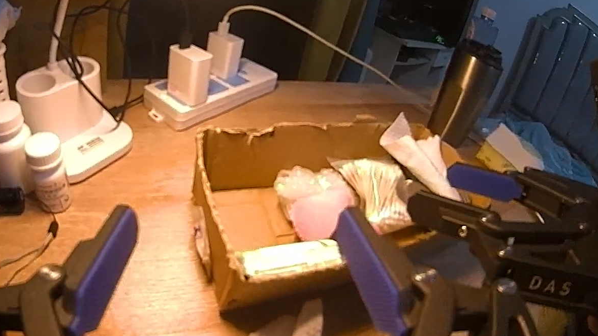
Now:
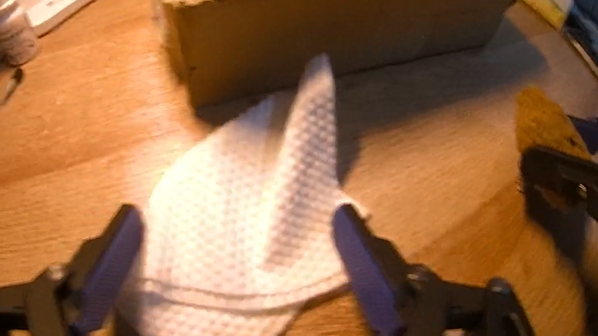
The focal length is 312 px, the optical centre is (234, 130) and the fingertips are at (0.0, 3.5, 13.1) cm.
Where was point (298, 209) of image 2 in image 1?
out of view
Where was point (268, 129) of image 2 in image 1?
out of view
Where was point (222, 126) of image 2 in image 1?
out of view
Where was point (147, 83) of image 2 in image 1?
[180, 278]
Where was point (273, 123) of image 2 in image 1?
out of view
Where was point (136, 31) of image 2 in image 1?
[167, 215]
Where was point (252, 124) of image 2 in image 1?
out of view
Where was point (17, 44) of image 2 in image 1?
[53, 198]
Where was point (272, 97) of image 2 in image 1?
[280, 320]
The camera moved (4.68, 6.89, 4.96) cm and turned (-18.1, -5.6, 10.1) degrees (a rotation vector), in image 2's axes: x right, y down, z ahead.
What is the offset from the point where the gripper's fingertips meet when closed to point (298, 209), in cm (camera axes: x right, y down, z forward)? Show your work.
In image 1: out of view, so can't triangulate
Depth: about 11.8 cm
Right of the camera = (x - centre x) * depth / focal length = (298 - 234) * 11.8 / 312 = 2.4 cm
Down from the camera = (y - centre y) * depth / focal length = (209 - 130) * 11.8 / 312 = 3.0 cm
From the fingertips = (right, down, depth) - fingertips = (2.4, 3.0, 11.8) - (0.0, 3.5, 13.1) = (2.4, -0.5, -1.3) cm
Between the fingers? maybe
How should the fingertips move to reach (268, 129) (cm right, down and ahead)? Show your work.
In image 1: out of view, so can't triangulate
Depth: about 13.9 cm
Right of the camera = (x - centre x) * depth / focal length = (268 - 234) * 13.9 / 312 = 1.5 cm
Down from the camera = (y - centre y) * depth / focal length = (129 - 130) * 13.9 / 312 = 0.0 cm
From the fingertips = (right, down, depth) - fingertips = (1.5, 0.0, 13.9) - (0.0, 3.5, 13.1) = (1.5, -3.5, 0.8) cm
Between the fingers? no
